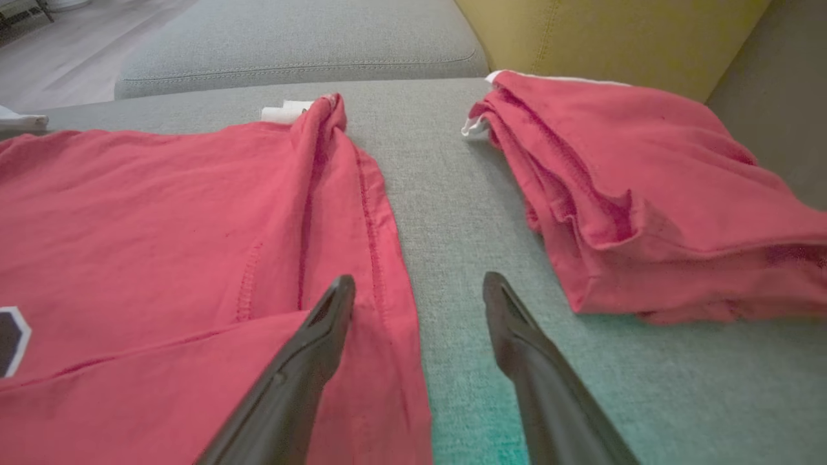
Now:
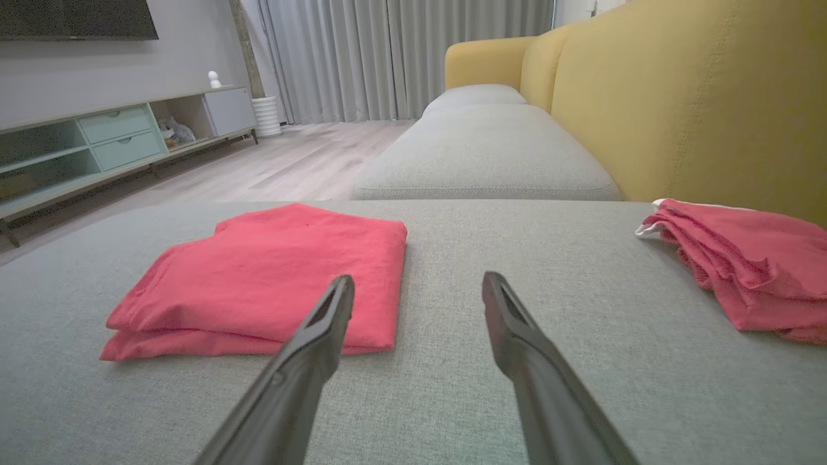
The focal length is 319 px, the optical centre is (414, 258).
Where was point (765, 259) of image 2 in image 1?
[627, 194]
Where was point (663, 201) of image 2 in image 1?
[497, 76]
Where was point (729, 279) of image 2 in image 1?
[567, 224]
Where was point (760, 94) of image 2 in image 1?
out of view
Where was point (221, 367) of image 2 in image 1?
out of view
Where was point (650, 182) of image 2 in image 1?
[519, 47]
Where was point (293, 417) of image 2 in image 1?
on the gripper
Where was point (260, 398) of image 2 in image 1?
on the gripper
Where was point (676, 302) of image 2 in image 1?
[489, 265]
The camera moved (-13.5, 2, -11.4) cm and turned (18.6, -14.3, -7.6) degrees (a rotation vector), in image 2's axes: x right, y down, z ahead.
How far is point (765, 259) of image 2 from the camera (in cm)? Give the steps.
Same point in image 1: (627, 194)
Lens distortion: too large to triangulate
Depth by eye ≈ 20.0 cm
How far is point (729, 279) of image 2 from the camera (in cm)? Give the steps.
Same point in image 1: (567, 224)
Lens distortion: too large to triangulate
Depth by eye ≈ 22.0 cm
